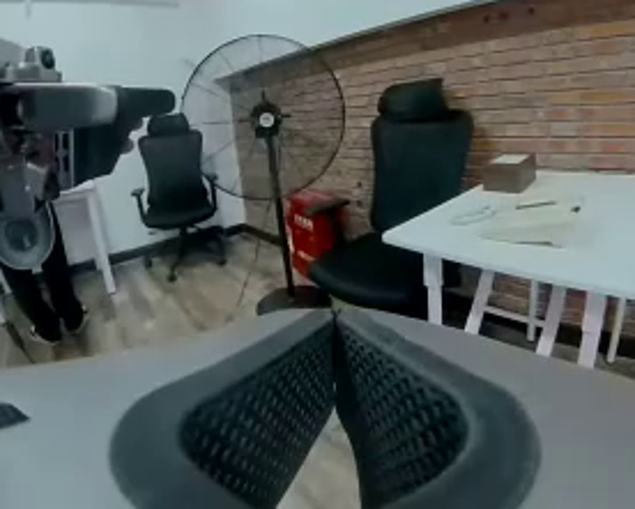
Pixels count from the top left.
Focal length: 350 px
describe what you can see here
a robot gripper is in front of a grey surface in an office-like room with black office chairs, a big standing fan, a white table and a brick wall, with part of a robot arm at the left.
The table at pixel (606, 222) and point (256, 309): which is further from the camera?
point (256, 309)
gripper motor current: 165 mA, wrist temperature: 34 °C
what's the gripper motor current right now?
the gripper motor current is 165 mA.
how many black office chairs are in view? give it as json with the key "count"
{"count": 2}
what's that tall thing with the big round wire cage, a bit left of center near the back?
a standing fan
